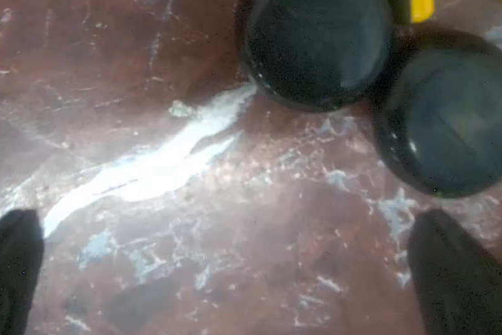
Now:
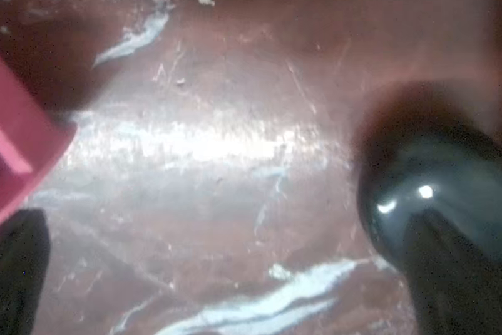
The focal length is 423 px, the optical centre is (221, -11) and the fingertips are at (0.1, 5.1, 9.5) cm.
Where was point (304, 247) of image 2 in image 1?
[203, 76]
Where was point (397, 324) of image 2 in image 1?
[307, 152]
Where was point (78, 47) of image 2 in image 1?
out of view
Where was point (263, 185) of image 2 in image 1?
[154, 8]
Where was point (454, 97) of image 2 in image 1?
out of view
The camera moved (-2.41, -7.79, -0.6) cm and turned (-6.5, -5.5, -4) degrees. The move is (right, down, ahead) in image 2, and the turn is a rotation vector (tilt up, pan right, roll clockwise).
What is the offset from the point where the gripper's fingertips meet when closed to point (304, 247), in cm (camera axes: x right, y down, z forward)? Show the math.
Match in image 1: (203, 76)
Lens distortion: small
Corrected for the turn = (203, 76) rotated by (6.5, 5.5, 4) degrees = (239, 27)
Shift in y = 27 - 247 = -220 px
Pixels from centre = 27 - (-11) = 38 px
Depth = (focal length × move down - pixels from centre × move ahead) / shift = (423 × (-7.79) - 38 × (-0.6)) / (-220) = (-3295.17 - (-22.8)) / (-220) = -3272.37 / (-220) = 14.9 cm
Right of the camera ≈ 2.9 cm
Down from the camera ≈ 8.5 cm
From the fingertips = (right, down, depth) - fingertips = (2.9, 8.5, 14.9) - (0.1, 5.1, 9.5) = (2.8, 3.4, 5.4) cm
If I closed now, would that point be between the fingertips? no
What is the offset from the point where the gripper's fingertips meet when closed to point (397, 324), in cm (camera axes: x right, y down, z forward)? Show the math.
Match in image 1: (307, 152)
Lens distortion: small
Corrected for the turn = (307, 152) rotated by (6.5, 5.5, 4) degrees = (336, 109)
Shift in y = 109 - 324 = -215 px
Pixels from centre = 109 - (-11) = 120 px
Depth = (focal length × move down - pixels from centre × move ahead) / shift = (423 × (-7.79) - 120 × (-0.6)) / (-215) = (-3295.17 - (-72)) / (-215) = -3223.17 / (-215) = 15.0 cm
Right of the camera ≈ 6.3 cm
Down from the camera ≈ 11.1 cm
From the fingertips = (right, down, depth) - fingertips = (6.3, 11.1, 15.0) - (0.1, 5.1, 9.5) = (6.2, 6.0, 5.5) cm
If I closed now, would that point be between the fingertips? no
